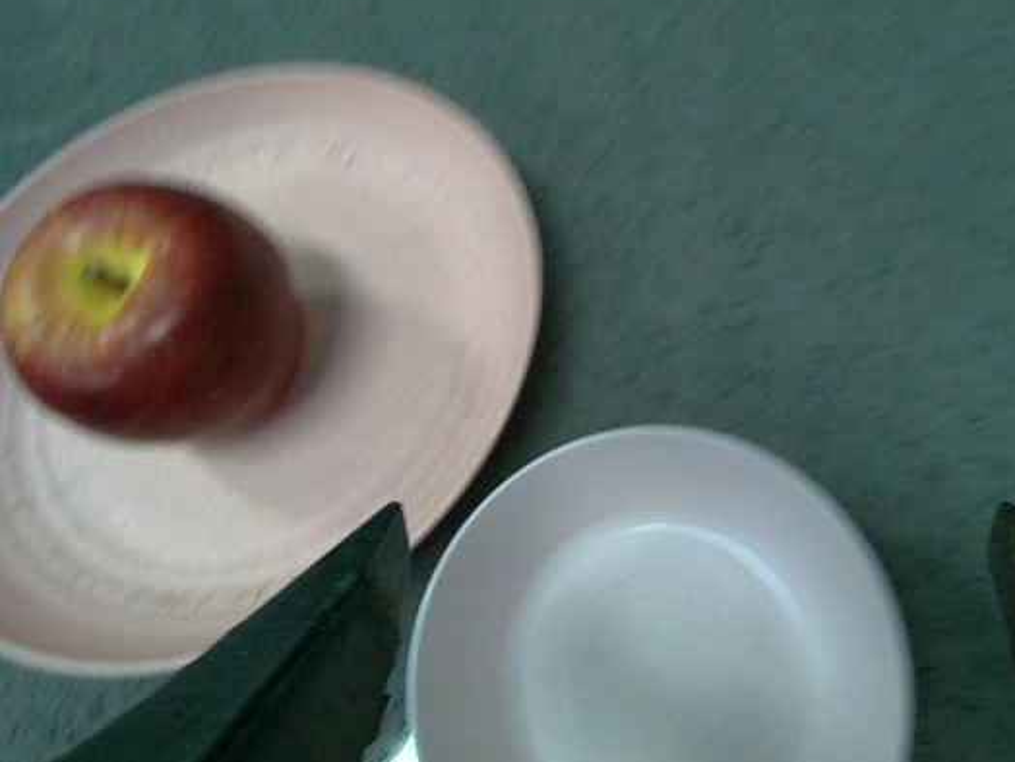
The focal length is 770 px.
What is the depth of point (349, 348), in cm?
28.1
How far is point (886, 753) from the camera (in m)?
0.179
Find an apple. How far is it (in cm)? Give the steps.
Position in the image: (152, 322)
Edges: (153, 181), (153, 439)
Size in pixels = 439 − 181 = 258 px
Physical size ≈ 7.4 cm
Distance from the camera = focal length × physical size ÷ size in pixels = 770 × 7.4 ÷ 258 = 22.1 cm
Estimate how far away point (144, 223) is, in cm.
21.2
